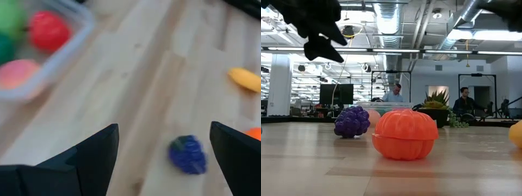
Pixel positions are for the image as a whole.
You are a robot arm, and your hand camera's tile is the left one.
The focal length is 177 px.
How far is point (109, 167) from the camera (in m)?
0.088
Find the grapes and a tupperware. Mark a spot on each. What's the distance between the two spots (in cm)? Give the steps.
Grapes: pixel (187, 155), depth ≈ 23.4 cm
Tupperware: pixel (53, 65), depth ≈ 21.3 cm
Offset across the image ≈ 20.4 cm
Depth offset = 23.4 − 21.3 = 2.1 cm
Straight-line distance = √(offset across the image² + depth offset²) = √(20.4² + 2.1²) = 20.5 cm
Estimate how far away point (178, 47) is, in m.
0.385
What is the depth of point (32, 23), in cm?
24.5
